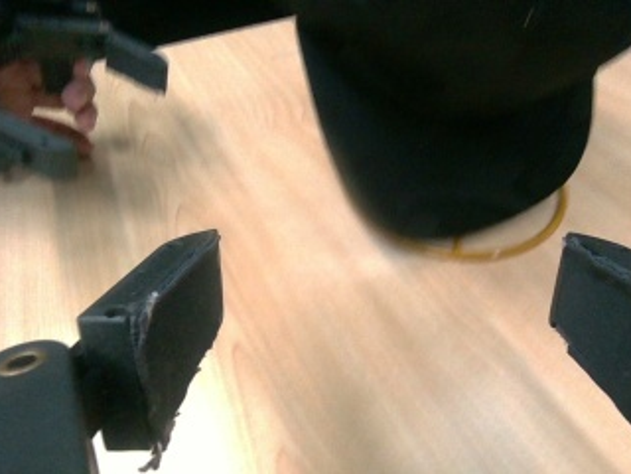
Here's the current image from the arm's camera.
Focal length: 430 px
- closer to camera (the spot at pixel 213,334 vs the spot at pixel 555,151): spot at pixel 213,334
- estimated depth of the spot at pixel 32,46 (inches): 10.2
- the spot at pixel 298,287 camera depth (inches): 9.9
